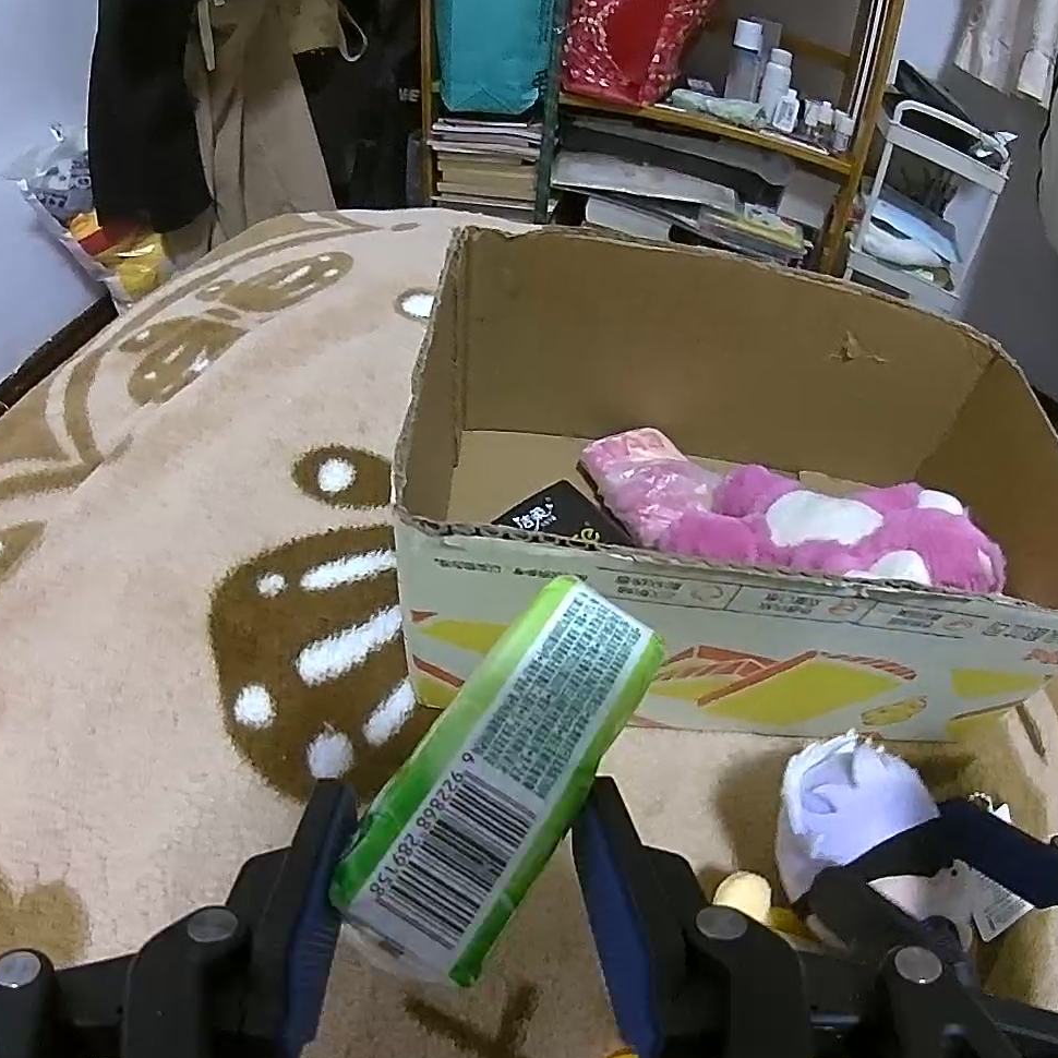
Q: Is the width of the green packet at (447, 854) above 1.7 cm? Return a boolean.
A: True
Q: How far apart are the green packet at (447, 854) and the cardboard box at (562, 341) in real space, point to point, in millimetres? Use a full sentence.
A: The green packet at (447, 854) and the cardboard box at (562, 341) sit about 221 mm from each other.
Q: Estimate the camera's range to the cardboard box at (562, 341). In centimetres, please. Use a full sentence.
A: Looking through the camera, the cardboard box at (562, 341) is about 25.5 cm away.
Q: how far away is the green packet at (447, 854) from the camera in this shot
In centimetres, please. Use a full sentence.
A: The range from the camera to the green packet at (447, 854) is 9.8 cm.
